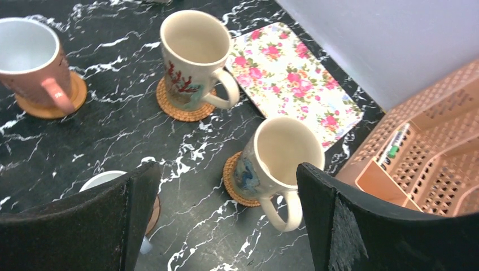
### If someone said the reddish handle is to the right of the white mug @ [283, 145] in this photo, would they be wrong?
yes

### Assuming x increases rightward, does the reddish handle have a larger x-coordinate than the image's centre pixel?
no

